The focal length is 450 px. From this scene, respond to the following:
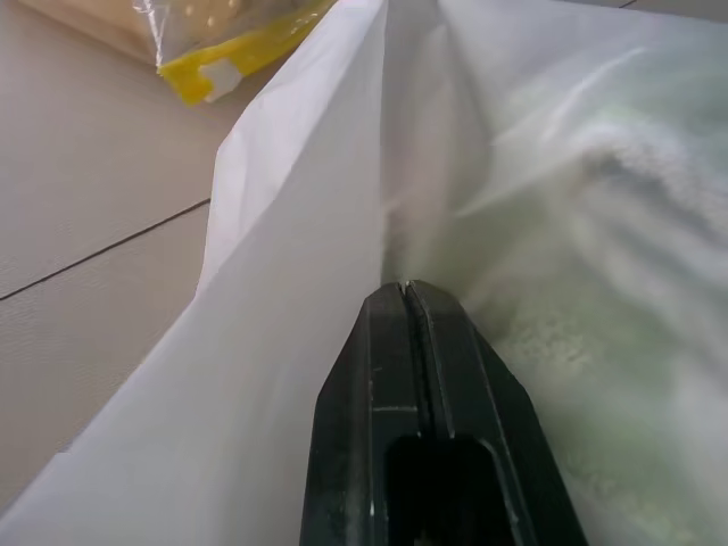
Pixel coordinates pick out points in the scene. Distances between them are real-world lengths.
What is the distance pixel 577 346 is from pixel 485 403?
0.097ft

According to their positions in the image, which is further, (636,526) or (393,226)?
(393,226)

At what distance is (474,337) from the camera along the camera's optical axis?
0.072 meters

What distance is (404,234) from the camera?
0.311 feet

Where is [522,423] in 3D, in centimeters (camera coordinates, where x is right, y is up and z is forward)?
(2.1, -2.0, 6.0)

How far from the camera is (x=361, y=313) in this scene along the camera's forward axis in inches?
3.16

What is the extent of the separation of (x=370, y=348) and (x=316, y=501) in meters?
0.023

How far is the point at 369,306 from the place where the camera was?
8.0cm

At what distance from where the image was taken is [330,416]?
6.3 centimetres

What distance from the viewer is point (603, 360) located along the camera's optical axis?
0.254 feet

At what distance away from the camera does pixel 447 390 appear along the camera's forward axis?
0.061 metres

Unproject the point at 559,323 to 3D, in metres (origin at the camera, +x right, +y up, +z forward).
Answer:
(0.036, -0.009, 0.083)

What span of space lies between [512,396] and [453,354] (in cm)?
1.0

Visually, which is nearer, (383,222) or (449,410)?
(449,410)

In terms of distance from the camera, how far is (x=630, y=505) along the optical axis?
6.8 centimetres

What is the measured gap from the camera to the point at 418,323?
0.074 m

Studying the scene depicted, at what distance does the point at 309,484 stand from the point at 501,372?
3.2 cm

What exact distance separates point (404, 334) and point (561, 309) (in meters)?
0.033

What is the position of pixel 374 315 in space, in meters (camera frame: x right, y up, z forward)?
(0.002, -0.007, 0.076)

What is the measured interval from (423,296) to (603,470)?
0.132 feet

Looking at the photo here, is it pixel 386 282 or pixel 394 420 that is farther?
pixel 386 282
